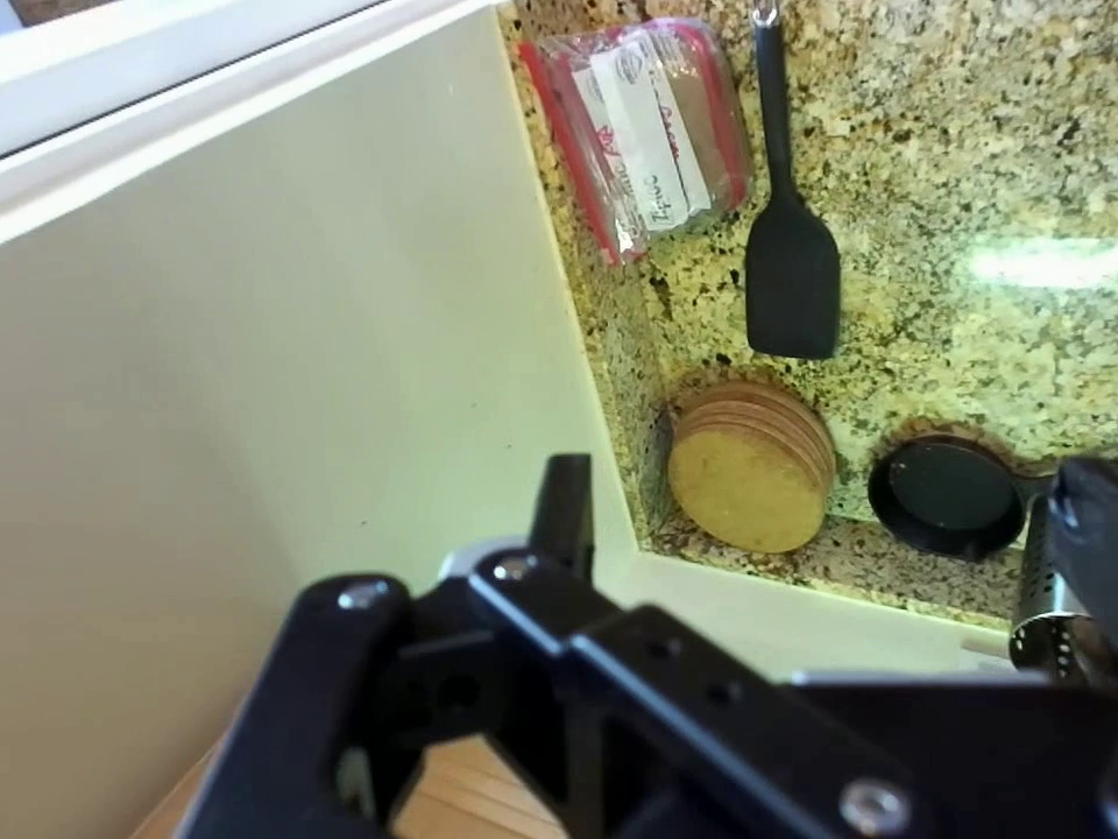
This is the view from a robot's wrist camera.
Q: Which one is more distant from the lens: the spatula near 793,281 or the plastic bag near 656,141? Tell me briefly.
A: The spatula.
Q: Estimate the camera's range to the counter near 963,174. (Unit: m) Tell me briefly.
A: 0.709 meters or so.
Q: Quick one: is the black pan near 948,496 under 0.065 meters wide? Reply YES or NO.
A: NO
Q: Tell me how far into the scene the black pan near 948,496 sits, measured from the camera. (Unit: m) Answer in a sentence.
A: The camera is 0.914 meters from the black pan near 948,496.
